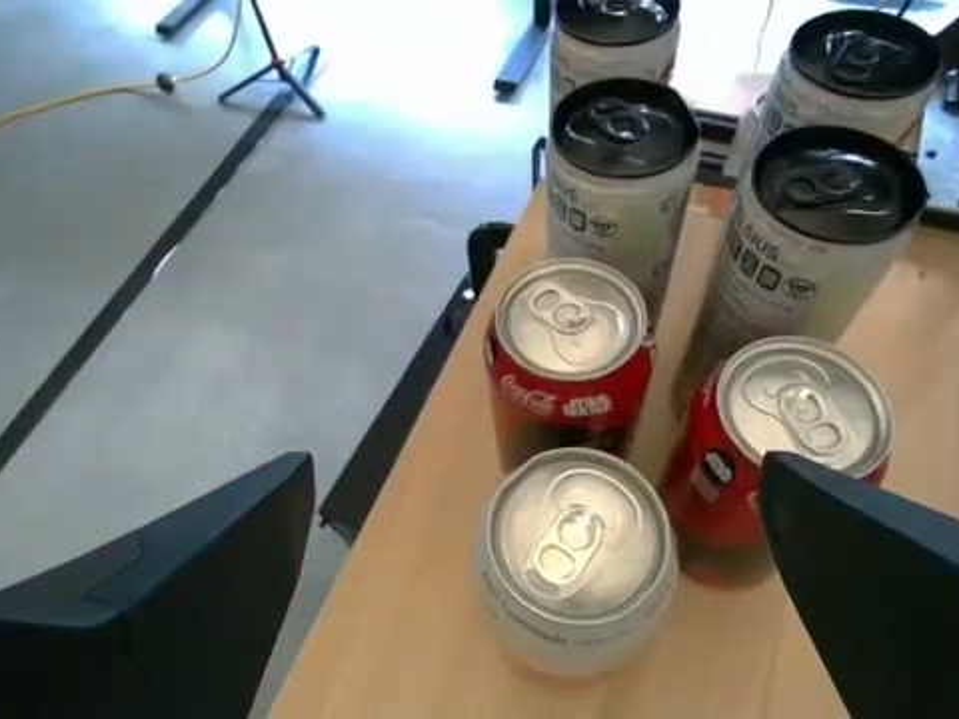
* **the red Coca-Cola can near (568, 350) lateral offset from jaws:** 0.9 inches right
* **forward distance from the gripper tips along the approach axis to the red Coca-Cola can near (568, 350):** 4.6 inches
